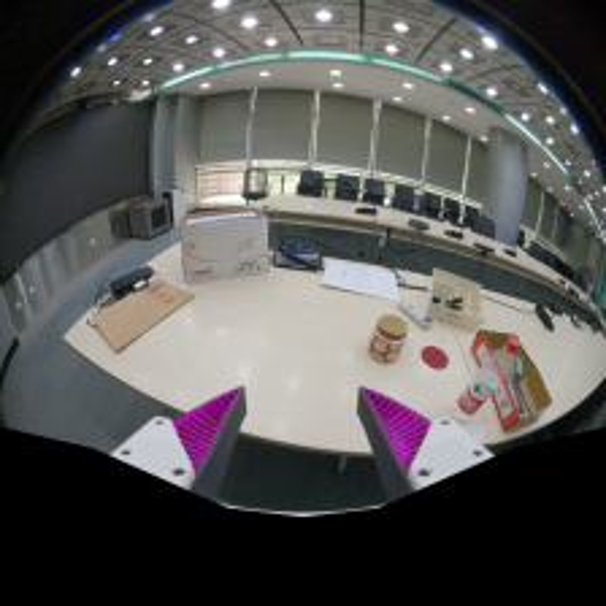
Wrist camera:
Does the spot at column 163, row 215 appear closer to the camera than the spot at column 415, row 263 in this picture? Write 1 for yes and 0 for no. 0
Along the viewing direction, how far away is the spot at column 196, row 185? 4.45 metres
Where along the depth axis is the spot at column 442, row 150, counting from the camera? 3.93 metres
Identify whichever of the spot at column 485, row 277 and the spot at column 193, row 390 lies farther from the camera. The spot at column 485, row 277
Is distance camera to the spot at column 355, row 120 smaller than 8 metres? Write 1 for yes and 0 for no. 1
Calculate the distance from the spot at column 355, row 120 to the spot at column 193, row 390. 5.50 metres
